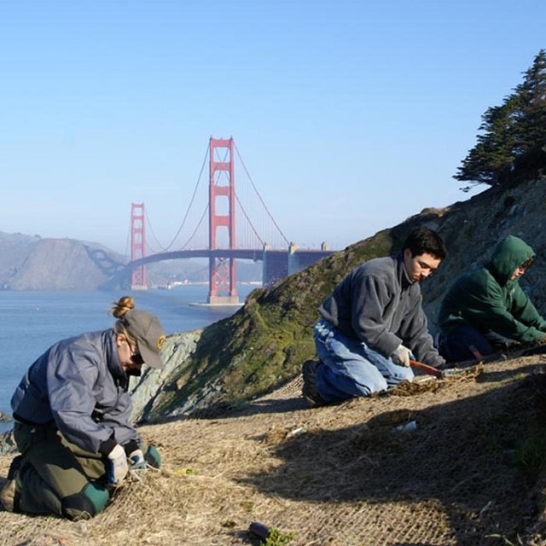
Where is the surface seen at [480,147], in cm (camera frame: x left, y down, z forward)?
(-570, -345, 2475)

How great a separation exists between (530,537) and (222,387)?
16.2m

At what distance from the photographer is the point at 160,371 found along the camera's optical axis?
79.6 ft

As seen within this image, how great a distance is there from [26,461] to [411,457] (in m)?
2.29

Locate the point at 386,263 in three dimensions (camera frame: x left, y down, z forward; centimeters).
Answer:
(-89, -8, 705)

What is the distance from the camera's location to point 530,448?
475 centimetres

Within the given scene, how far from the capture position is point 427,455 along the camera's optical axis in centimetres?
541

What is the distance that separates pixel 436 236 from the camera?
6.79 meters

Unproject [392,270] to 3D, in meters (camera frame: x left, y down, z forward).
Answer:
(-0.93, -0.02, 7.02)

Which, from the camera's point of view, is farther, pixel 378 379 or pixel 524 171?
pixel 524 171

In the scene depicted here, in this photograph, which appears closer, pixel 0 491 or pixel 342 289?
pixel 0 491

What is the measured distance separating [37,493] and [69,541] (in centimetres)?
64

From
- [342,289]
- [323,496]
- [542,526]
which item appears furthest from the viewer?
[342,289]

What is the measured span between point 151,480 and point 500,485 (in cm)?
195

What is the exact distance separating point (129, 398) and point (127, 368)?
449 millimetres

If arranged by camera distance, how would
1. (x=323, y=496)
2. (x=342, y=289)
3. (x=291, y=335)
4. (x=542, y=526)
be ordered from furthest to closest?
(x=291, y=335), (x=342, y=289), (x=323, y=496), (x=542, y=526)

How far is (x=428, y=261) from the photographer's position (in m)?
6.82

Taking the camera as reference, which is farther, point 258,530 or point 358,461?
point 358,461

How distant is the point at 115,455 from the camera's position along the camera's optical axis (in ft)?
16.6

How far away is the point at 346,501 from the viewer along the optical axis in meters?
4.94

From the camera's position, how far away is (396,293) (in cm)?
709

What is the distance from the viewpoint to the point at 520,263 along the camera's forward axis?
26.2ft

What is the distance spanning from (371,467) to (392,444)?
33cm
